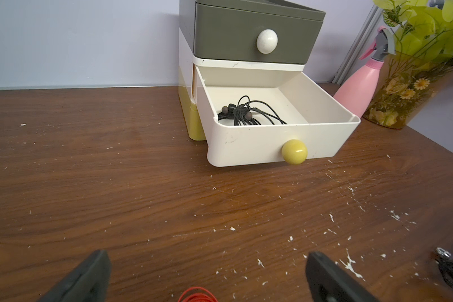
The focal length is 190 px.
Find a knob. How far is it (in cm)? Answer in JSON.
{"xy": [267, 39], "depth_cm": 26.5}
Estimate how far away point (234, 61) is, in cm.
29.3
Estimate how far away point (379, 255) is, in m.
0.26
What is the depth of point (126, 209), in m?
0.25
